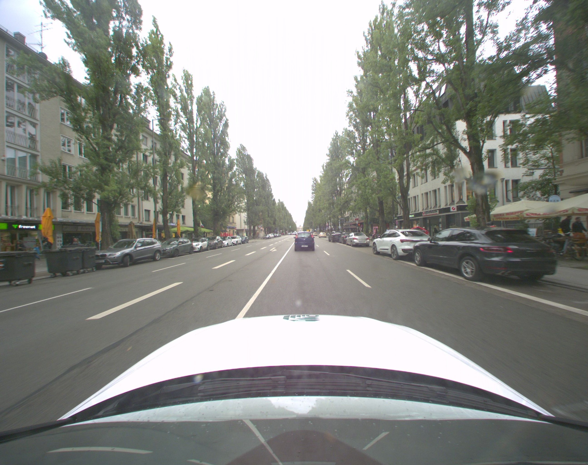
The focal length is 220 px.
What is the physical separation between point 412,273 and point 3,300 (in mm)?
12381

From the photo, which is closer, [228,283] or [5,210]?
[228,283]

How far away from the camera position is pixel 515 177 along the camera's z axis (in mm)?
24190

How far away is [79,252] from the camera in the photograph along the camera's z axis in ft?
35.7

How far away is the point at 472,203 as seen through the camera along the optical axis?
1262cm

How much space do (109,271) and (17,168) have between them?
16.3 metres

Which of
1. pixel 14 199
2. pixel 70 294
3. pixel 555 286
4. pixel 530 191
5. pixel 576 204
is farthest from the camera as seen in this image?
pixel 530 191

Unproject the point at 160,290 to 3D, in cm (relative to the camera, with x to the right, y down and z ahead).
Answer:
(-392, 165, 626)

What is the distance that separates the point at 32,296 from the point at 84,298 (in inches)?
85.4

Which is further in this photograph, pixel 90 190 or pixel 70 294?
pixel 90 190

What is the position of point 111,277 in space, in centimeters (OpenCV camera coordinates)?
(-793, 193, 935)

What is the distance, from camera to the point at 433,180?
95.1ft

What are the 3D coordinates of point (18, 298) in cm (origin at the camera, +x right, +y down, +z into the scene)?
(-800, 191, 629)

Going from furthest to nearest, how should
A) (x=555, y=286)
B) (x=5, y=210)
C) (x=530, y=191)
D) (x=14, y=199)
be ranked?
(x=530, y=191)
(x=14, y=199)
(x=5, y=210)
(x=555, y=286)

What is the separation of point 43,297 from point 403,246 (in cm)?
1338

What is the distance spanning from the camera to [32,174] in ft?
62.7

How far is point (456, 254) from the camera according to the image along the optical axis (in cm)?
711

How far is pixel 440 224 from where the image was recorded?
28.4 metres

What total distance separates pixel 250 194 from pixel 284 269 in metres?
59.6

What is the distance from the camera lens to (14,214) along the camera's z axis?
18.1 m

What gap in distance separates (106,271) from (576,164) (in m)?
27.2

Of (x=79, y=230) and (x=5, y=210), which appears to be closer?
(x=5, y=210)

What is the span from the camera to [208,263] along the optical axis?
12531mm
